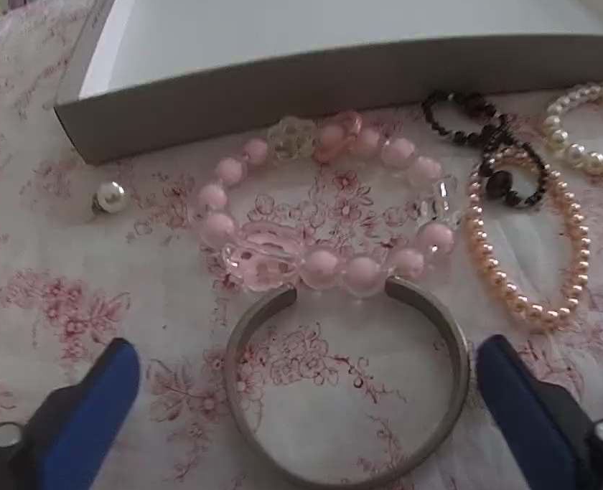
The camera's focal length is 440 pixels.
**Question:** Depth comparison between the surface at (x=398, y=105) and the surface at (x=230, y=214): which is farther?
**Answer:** surface at (x=398, y=105)

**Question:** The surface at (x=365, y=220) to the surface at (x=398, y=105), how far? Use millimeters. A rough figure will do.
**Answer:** 63

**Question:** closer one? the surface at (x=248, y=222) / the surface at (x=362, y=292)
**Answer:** surface at (x=362, y=292)

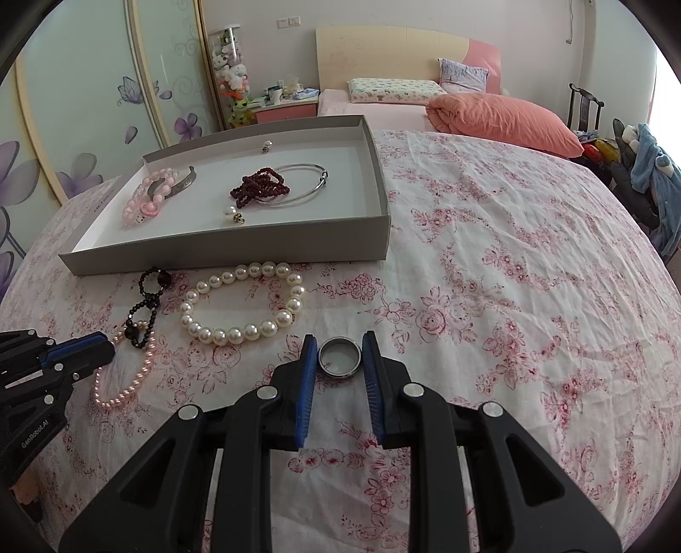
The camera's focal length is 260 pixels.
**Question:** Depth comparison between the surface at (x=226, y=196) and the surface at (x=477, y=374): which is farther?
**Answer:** surface at (x=226, y=196)

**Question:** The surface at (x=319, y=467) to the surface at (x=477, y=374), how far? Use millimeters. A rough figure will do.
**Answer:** 89

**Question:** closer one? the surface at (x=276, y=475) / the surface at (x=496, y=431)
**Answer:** surface at (x=496, y=431)

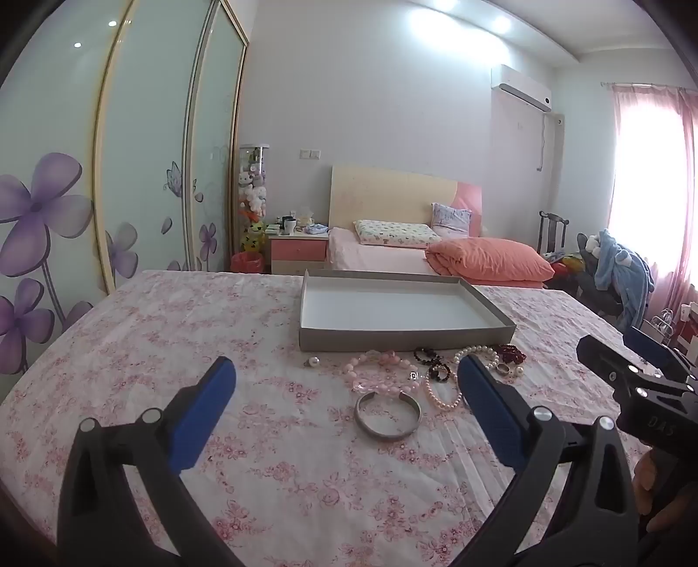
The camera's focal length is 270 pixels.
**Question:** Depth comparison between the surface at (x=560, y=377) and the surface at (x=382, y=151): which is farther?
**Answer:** surface at (x=382, y=151)

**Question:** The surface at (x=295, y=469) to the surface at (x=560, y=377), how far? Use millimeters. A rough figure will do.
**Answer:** 379

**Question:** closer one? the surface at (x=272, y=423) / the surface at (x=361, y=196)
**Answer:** surface at (x=272, y=423)

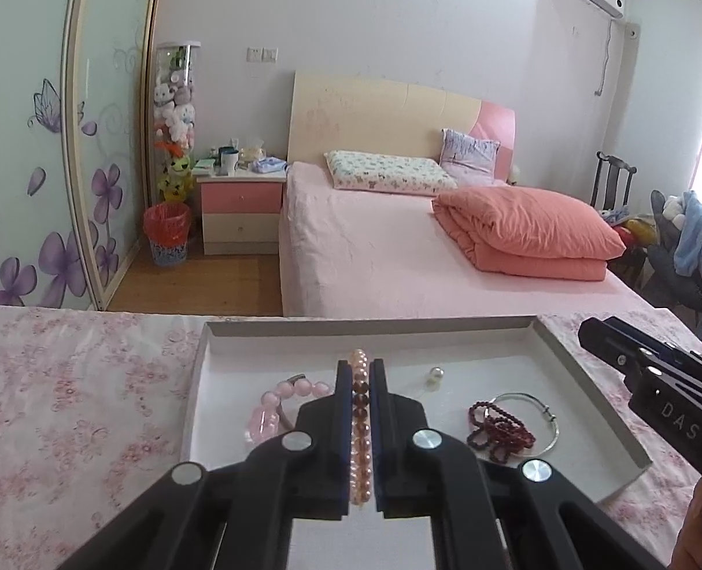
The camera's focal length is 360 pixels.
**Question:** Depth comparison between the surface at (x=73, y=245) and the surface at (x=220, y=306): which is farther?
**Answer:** surface at (x=220, y=306)

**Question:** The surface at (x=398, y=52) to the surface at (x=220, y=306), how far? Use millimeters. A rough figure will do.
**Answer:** 1766

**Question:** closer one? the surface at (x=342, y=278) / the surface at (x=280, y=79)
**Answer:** surface at (x=342, y=278)

